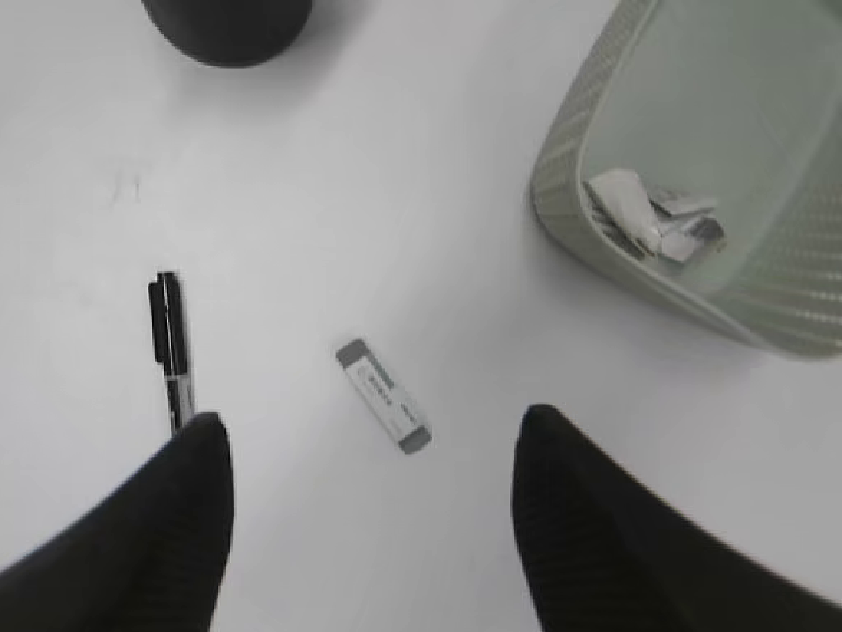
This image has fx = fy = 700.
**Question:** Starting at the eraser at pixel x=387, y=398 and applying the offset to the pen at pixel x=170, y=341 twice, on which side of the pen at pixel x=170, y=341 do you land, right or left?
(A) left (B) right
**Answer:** (A) left

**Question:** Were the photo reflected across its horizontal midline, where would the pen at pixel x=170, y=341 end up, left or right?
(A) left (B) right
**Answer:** (A) left

